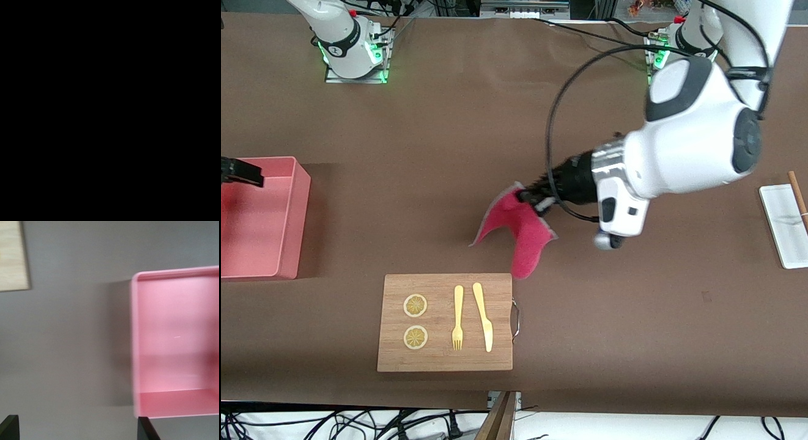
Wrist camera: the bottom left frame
**Give the along-axis distance from the fingertip plane to the bin at 188,362. Use millimeters. Just the number.**
362

**Which direction, left or right, aligns the end effector with the bin at 188,362?**
right

